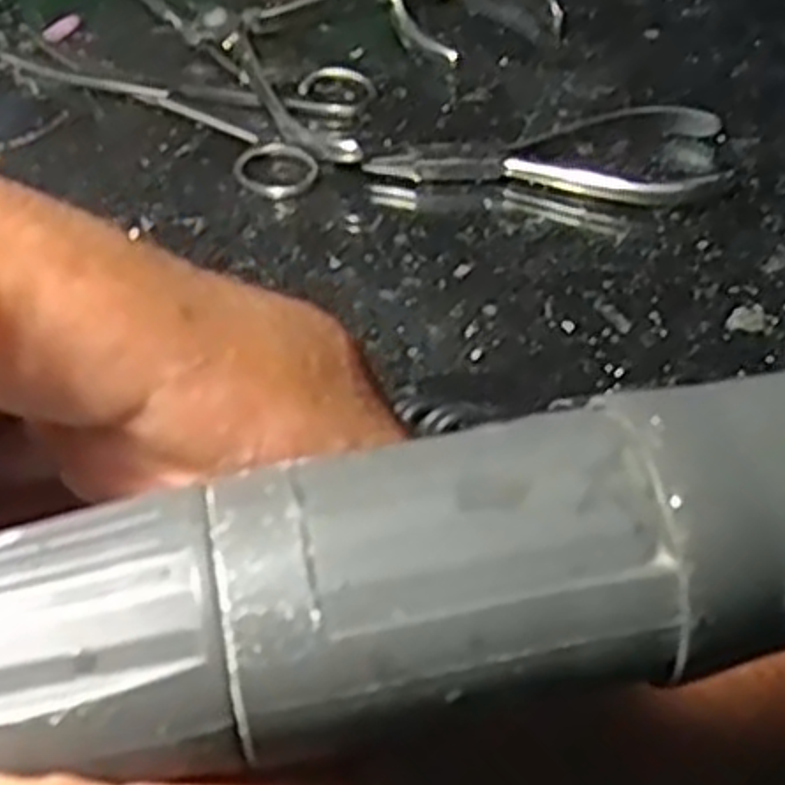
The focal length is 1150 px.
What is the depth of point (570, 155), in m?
0.405
